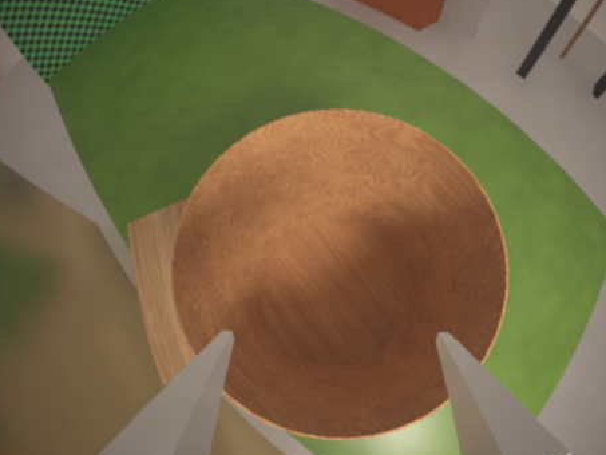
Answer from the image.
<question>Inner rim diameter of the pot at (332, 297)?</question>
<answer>25 cm</answer>
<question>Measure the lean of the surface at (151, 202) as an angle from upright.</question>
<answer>90 degrees</answer>
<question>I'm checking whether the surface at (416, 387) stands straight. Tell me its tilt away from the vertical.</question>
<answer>2 degrees</answer>
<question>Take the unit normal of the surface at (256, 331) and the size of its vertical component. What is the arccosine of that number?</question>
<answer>79 degrees</answer>
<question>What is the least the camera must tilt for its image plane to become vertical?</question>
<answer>70 degrees</answer>
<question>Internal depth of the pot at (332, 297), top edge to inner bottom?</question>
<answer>21 cm</answer>
